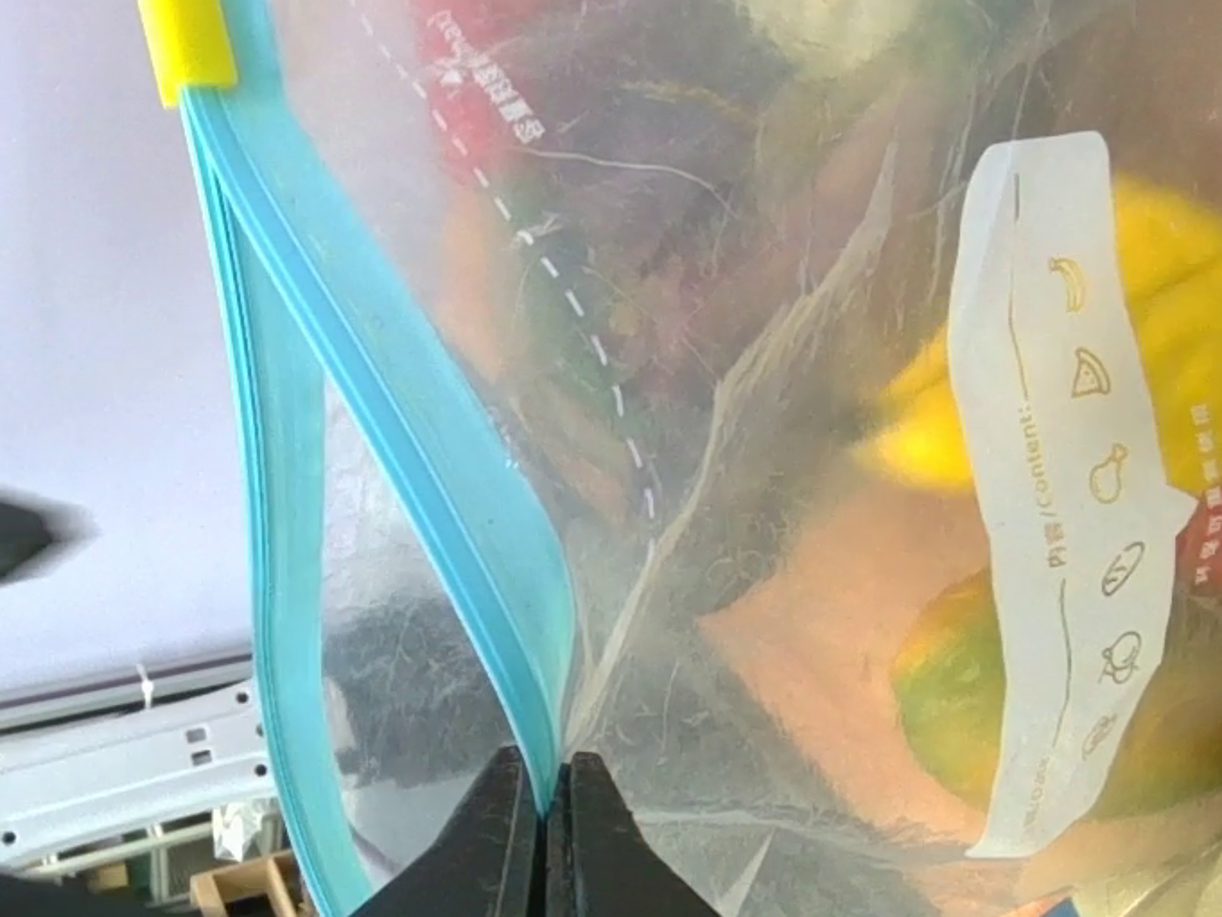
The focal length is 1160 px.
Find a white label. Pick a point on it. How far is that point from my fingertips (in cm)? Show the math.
Where the fingertips would meet: at (536, 763), depth ≈ 14.9 cm
White label: at (1086, 514), depth ≈ 19.6 cm
Forward = object depth − fingertip depth = 19.6 − 14.9 = 4.7 cm
Right of the fingertips ≈ 9.3 cm
Down from the fingertips ≈ -3.7 cm
Straight-line distance = √(forward² + right² + down²) = √(4.7² + 9.3² + (-3.7)²) = 11.1 cm
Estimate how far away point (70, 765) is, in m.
0.514
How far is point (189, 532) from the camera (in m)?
0.847
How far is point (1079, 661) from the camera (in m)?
0.205
